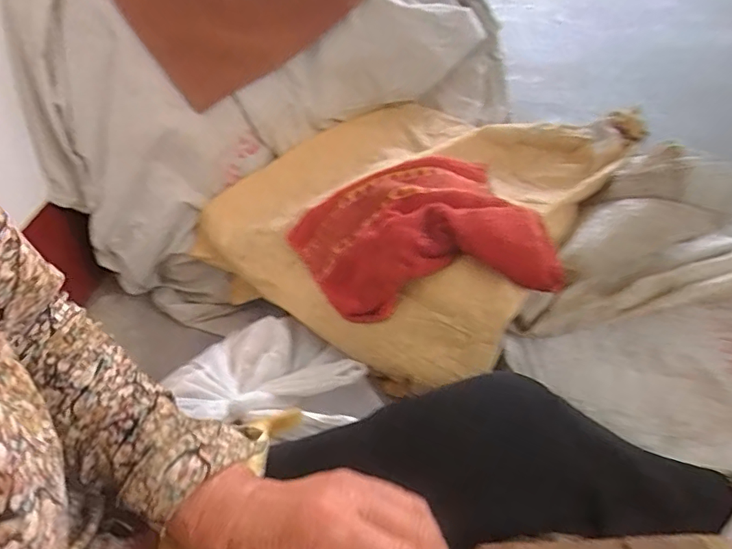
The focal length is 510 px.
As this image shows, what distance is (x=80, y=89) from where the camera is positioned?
0.770 meters

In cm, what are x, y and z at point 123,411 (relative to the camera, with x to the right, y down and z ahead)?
(-14.0, 8.0, 29.7)

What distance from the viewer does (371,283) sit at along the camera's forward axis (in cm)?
57.4

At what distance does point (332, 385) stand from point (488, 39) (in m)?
0.897

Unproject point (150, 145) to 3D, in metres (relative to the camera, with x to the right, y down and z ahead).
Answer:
(-0.338, -0.202, 0.802)

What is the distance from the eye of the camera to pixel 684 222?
522 millimetres

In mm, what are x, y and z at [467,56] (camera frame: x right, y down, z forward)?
(217, -465, 1094)

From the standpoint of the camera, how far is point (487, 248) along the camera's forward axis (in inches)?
20.67

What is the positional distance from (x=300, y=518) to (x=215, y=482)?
0.064m

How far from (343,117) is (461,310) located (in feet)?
1.790

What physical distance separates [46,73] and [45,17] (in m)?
0.078

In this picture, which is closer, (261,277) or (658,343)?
(658,343)

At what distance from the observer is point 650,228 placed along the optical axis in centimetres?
52.2

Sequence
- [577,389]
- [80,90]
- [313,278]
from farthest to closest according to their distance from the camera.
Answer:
[80,90] → [313,278] → [577,389]

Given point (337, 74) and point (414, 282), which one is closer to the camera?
point (414, 282)

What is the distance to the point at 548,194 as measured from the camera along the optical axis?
2.123 feet

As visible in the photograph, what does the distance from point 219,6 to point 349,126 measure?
0.939ft

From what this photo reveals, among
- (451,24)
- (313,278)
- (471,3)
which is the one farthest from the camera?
(471,3)

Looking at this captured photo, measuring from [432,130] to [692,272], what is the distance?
1.632 ft

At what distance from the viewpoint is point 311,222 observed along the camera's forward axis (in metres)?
0.686

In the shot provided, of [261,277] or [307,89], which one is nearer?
[261,277]

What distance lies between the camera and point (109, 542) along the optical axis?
296 millimetres

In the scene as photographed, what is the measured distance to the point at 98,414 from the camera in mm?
292
